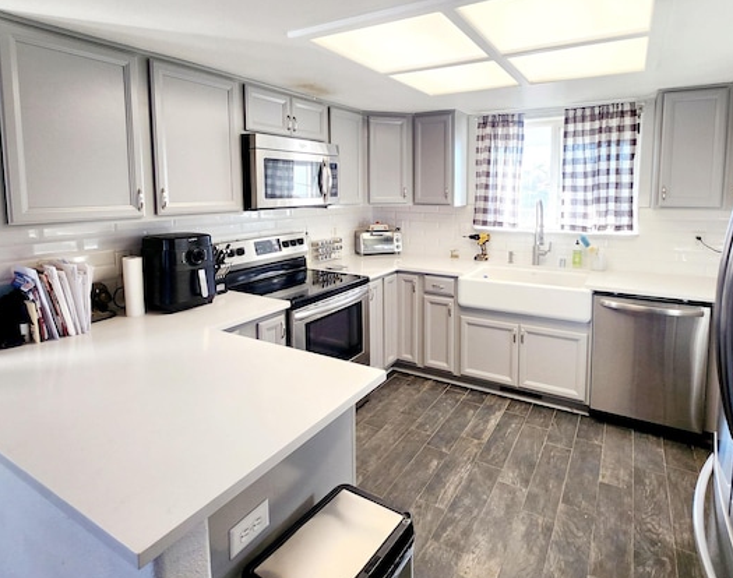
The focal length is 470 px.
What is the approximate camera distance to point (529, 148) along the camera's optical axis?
374 cm

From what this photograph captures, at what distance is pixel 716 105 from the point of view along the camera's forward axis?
2.70 metres

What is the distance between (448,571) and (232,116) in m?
2.46

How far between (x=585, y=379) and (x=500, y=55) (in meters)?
2.10

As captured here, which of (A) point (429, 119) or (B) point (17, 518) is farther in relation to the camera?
(A) point (429, 119)

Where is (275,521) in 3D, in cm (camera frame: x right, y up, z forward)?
(-24, -63, 132)

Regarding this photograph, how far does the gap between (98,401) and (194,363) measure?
0.34 metres

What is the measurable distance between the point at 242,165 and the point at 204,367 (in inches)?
57.6

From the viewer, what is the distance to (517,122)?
3.68 metres

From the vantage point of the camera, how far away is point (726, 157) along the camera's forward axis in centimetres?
272

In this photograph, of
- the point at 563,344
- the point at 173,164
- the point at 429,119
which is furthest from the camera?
the point at 429,119

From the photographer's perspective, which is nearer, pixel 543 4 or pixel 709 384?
pixel 543 4

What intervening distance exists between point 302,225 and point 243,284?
2.79ft

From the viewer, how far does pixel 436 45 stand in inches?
81.6

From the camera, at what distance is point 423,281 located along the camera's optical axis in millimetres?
3647

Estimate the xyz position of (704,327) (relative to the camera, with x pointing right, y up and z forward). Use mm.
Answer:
(1953, -221, 2623)

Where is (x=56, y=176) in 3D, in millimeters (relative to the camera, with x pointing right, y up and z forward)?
(-1221, 447, 1934)

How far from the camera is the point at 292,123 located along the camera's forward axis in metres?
3.04

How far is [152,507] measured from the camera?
0.95 m

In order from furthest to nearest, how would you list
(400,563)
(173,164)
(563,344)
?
(563,344), (173,164), (400,563)

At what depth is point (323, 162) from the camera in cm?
321

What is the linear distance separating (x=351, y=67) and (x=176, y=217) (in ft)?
4.01
